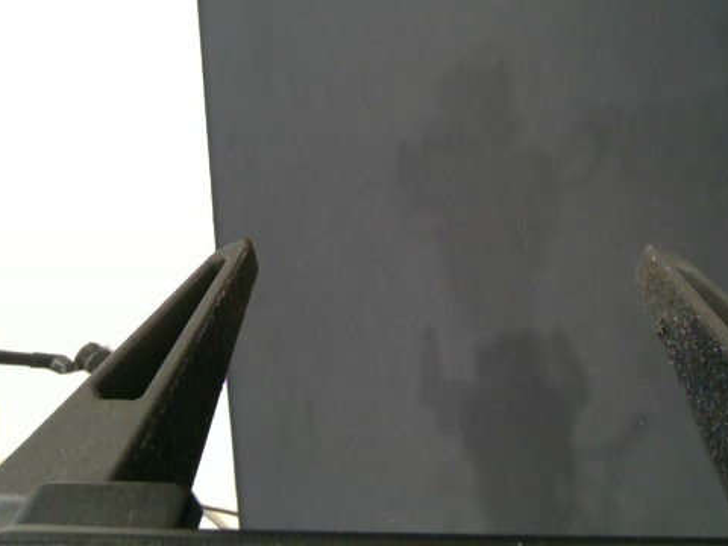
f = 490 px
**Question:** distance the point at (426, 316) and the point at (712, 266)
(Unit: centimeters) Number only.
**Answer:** 23.2

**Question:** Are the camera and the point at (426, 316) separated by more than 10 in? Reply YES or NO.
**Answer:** YES.

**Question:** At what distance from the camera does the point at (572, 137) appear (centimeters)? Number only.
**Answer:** 40.1

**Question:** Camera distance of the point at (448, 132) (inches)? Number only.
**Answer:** 17.0

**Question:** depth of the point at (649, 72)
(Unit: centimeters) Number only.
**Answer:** 38.8

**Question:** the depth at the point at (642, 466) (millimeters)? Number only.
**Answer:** 365

